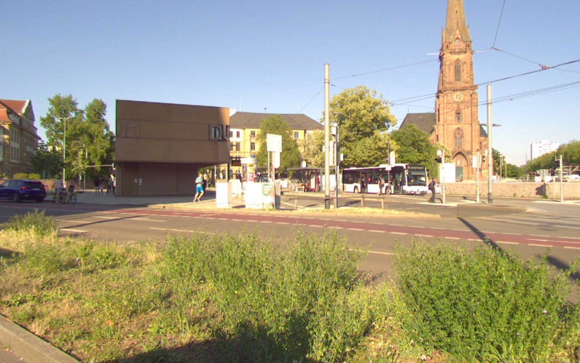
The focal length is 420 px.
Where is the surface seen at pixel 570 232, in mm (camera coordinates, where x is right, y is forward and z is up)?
(8336, 12481, -1461)

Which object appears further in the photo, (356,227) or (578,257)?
(356,227)

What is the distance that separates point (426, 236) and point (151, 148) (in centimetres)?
2754

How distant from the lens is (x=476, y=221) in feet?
51.5

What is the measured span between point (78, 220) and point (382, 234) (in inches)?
489

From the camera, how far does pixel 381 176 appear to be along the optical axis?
3476cm

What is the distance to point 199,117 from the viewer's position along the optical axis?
3565cm

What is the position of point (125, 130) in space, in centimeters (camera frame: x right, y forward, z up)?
(-1299, 3348, 388)

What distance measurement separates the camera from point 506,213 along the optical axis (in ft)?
66.3

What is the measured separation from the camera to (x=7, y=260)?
25.2 feet

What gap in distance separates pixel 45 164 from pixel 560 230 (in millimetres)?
45318

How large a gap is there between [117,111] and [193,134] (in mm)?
6053

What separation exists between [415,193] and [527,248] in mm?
28743

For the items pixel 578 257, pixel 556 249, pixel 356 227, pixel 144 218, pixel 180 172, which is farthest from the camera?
pixel 180 172

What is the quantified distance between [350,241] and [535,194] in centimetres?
3298

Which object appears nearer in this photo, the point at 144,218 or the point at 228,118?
the point at 144,218

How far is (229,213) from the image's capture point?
19316mm

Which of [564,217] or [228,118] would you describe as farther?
[228,118]

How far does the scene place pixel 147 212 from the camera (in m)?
20.8

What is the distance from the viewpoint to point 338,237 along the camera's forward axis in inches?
439

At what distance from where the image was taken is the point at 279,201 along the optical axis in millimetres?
20474

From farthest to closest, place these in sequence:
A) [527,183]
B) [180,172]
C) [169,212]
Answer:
[527,183] > [180,172] > [169,212]

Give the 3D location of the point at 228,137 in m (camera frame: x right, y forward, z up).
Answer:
(-5.41, 36.96, 3.78)
